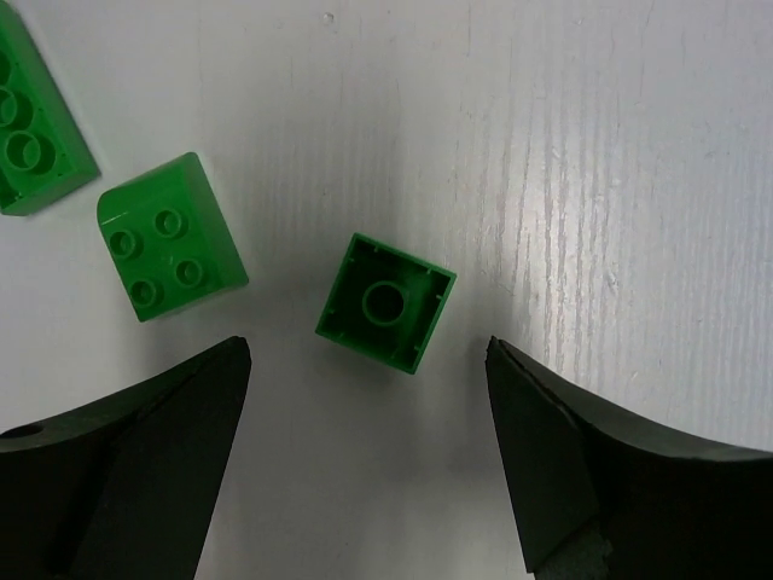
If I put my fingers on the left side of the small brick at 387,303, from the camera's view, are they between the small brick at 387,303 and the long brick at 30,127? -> yes
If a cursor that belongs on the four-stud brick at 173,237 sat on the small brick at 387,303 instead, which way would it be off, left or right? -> right
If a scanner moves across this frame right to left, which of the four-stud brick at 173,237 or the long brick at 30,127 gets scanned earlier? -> the four-stud brick
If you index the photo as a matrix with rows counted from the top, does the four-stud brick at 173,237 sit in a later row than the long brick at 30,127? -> yes
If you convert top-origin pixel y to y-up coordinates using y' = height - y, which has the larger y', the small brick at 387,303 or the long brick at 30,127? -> the long brick
